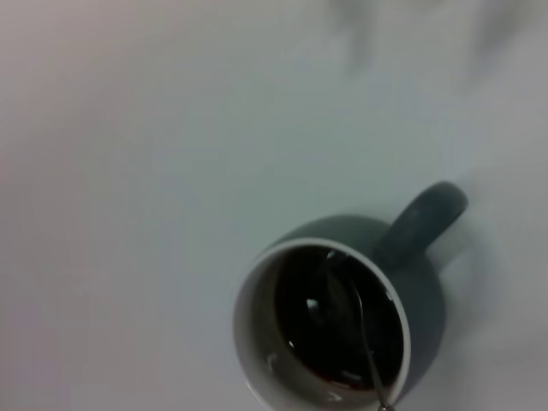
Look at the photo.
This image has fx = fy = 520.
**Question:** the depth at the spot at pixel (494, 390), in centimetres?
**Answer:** Somewhere near 22.1 centimetres.

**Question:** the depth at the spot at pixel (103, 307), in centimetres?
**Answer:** Somewhere near 30.5 centimetres.

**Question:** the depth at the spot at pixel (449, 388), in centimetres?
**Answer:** Somewhere near 22.8 centimetres.

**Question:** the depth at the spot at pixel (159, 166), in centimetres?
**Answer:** Somewhere near 28.3 centimetres.

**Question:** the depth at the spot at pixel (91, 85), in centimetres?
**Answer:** Somewhere near 29.9 centimetres.

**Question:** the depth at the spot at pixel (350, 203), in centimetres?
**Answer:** Somewhere near 24.1 centimetres.

